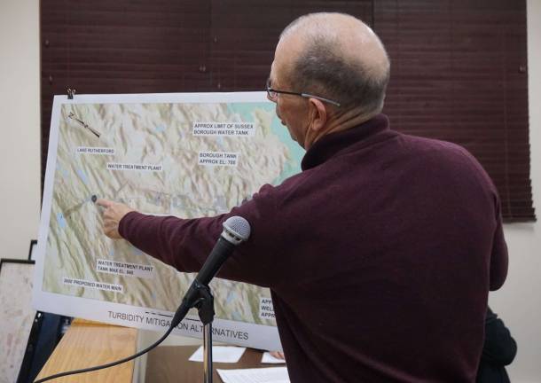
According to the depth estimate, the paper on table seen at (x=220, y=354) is 2.42 metres from the camera.
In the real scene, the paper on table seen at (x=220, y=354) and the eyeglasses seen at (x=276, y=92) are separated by 1.21 metres, point to point.
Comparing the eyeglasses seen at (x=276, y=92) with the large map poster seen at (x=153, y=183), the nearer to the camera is the eyeglasses.
